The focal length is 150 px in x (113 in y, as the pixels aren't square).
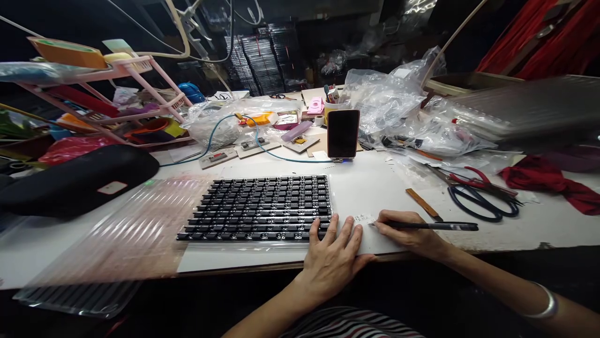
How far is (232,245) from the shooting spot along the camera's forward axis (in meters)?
0.286

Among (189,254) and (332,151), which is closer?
(189,254)

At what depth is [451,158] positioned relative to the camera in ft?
1.323

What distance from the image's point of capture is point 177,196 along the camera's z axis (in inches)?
16.02

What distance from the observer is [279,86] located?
233.2 cm

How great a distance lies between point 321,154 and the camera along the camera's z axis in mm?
469

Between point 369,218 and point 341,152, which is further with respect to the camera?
point 341,152

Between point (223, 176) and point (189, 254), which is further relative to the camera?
point (223, 176)

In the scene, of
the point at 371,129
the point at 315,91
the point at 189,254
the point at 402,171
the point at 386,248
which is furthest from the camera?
the point at 315,91

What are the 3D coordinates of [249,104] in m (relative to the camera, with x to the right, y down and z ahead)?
(-0.310, -0.464, 0.799)

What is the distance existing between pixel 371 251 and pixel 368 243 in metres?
0.016

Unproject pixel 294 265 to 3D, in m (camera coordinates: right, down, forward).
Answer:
(-0.022, 0.234, 0.262)

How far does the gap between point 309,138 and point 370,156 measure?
0.228 meters

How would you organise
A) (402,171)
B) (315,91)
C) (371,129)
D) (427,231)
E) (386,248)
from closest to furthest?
1. (427,231)
2. (386,248)
3. (402,171)
4. (371,129)
5. (315,91)

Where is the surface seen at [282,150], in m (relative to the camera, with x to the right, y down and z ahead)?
(-0.084, -0.083, 0.519)

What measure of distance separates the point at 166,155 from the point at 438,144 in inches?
36.81

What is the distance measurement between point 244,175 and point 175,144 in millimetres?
472

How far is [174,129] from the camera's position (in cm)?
56.7

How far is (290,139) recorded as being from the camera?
540mm

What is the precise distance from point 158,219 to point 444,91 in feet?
3.307

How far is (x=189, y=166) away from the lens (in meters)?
0.522

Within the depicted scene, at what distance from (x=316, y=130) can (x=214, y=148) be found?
41.1 cm

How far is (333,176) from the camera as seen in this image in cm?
39.7
